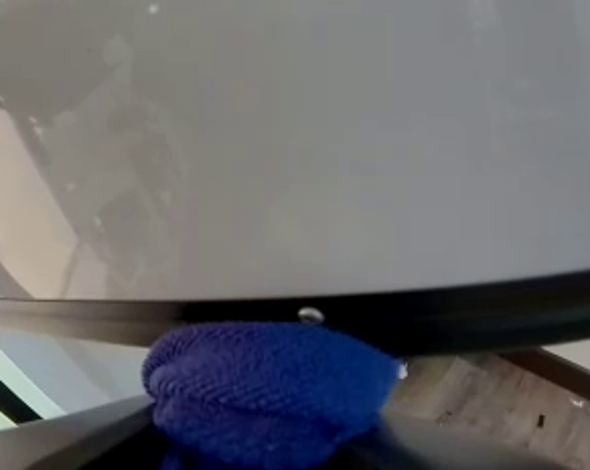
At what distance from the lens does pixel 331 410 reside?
7.5cm

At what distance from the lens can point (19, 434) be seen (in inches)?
2.00

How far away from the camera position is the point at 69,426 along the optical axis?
6.2 cm

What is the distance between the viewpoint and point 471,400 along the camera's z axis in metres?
0.778

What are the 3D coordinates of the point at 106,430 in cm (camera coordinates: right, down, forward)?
(-4.9, 5.4, 6.4)

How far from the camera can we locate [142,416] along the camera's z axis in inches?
2.96

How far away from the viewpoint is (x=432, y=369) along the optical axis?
0.879 metres

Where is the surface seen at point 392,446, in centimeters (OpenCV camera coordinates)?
(2.8, 5.6, 7.3)

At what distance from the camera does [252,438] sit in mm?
71

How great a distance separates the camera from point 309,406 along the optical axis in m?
0.073

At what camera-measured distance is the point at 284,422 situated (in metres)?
0.072
